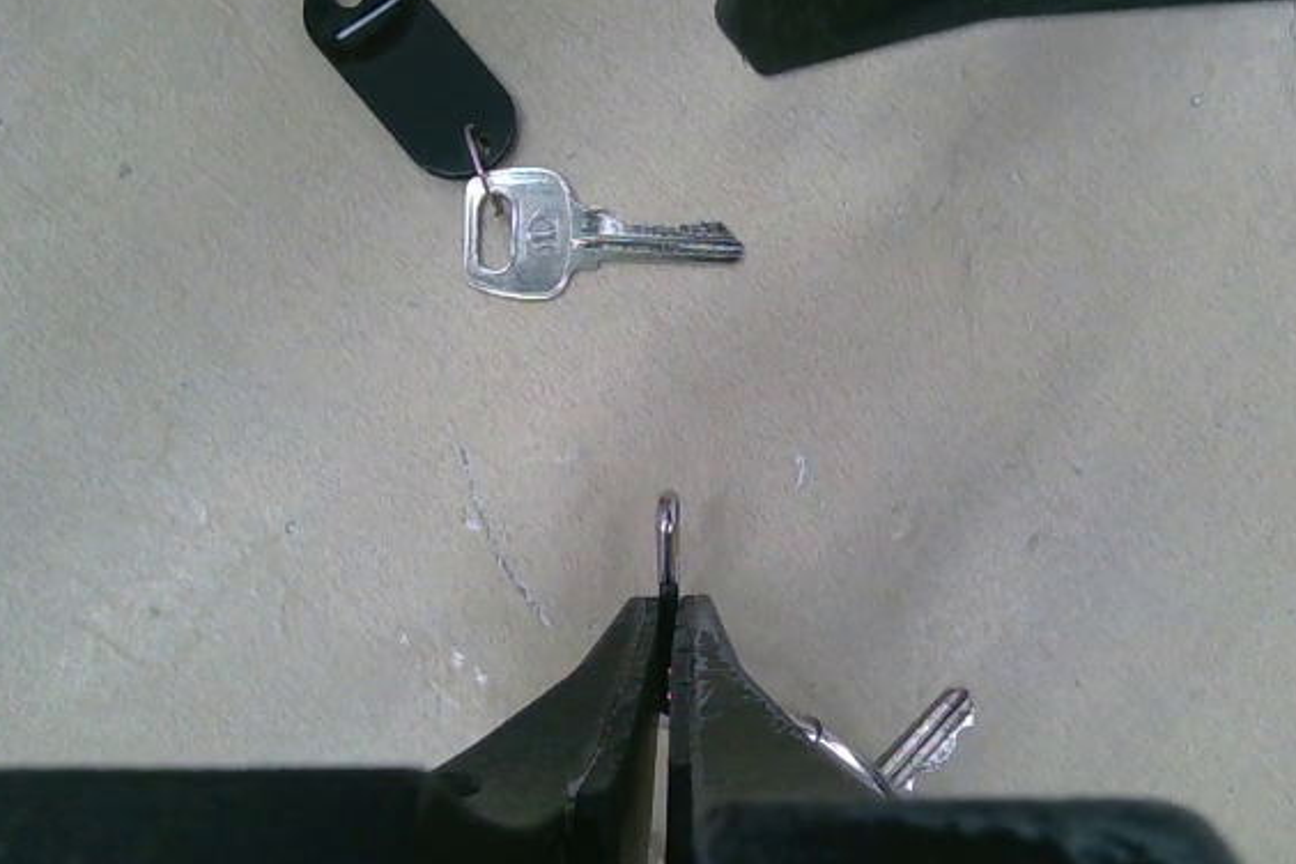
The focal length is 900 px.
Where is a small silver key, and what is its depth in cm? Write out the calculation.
Location: (557, 235)
Edges: (465, 234), (731, 234)
Size in pixels = 731 - 465 = 266 px
Actual size ≈ 5.1 cm
Distance from the camera = focal length × actual size / size in pixels = 900 × 5.1 / 266 = 17.3 cm
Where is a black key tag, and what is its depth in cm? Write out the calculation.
Location: (378, 28)
Edges: (368, 104), (454, 30)
Size in pixels = √((454 - 368)² + (104 - 30)²) = 113 px
Actual size ≈ 2.1 cm
Distance from the camera = focal length × actual size / size in pixels = 900 × 2.1 / 113 = 16.7 cm
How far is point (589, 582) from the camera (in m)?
0.167
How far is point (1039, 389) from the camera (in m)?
0.180
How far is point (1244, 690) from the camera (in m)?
0.181
